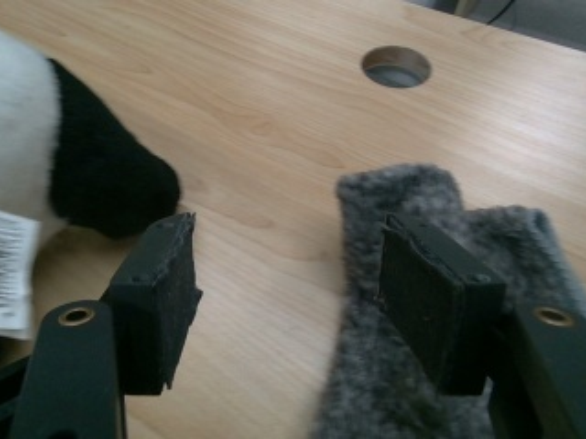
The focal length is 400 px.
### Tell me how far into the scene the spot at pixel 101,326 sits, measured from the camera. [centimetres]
6.0 centimetres

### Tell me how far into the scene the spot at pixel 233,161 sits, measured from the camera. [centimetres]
24.1 centimetres

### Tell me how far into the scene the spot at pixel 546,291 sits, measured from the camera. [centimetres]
17.5 centimetres

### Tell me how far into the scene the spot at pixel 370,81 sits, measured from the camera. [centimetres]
28.5 centimetres

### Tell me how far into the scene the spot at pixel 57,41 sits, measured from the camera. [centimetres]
30.9 centimetres

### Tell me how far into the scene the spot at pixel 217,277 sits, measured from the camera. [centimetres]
19.9 centimetres

